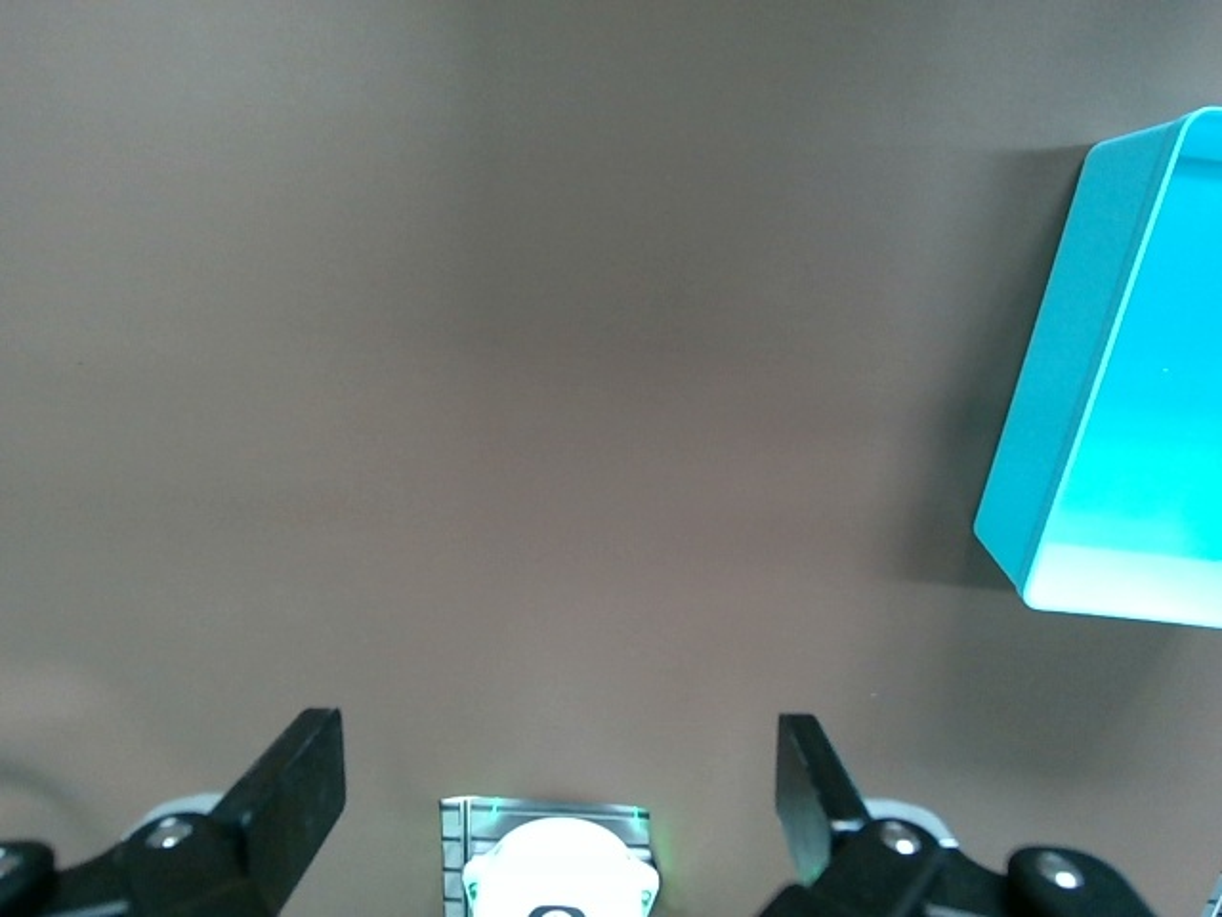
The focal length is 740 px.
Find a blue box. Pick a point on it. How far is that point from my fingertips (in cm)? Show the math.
Where the fingertips would meet: at (567, 730), depth ≈ 16.4 cm
Blue box: at (1100, 505), depth ≈ 59.3 cm
Ahead = object depth - fingertip depth = 59.3 - 16.4 = 42.9 cm
Right of the fingertips ≈ 40.4 cm
Down from the fingertips ≈ -2.4 cm
Distance = √(ahead² + right² + down²) = √(42.9² + 40.4² + (-2.4)²) = 59.0 cm
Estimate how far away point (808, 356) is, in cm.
55.4
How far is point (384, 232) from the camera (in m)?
0.524
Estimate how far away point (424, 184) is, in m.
0.514
